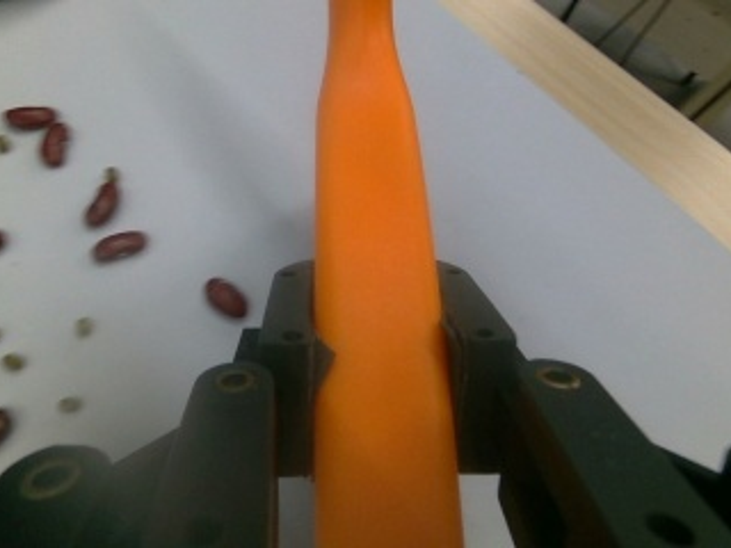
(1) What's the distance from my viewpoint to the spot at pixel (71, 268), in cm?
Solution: 14.0 cm
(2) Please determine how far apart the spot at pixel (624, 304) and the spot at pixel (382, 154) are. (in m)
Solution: 0.148 m
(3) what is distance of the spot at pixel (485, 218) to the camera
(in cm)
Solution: 19.3 cm
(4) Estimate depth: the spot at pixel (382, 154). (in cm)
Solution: 7.9 cm
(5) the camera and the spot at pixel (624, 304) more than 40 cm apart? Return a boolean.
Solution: false
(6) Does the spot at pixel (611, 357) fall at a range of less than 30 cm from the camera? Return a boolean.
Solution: true
